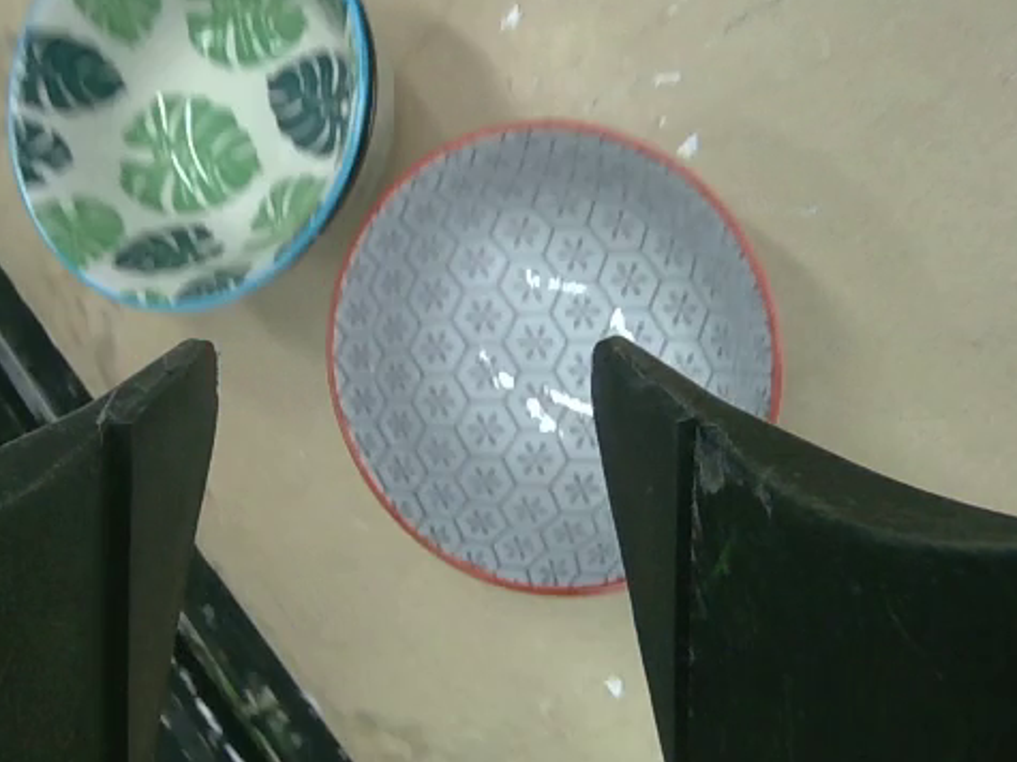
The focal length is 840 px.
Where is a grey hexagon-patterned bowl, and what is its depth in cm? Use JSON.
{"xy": [538, 240], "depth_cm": 23.6}
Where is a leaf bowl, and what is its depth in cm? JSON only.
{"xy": [191, 80], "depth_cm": 28.9}
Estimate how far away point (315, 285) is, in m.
0.305
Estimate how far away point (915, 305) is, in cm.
22.2
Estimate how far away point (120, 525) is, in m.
0.098
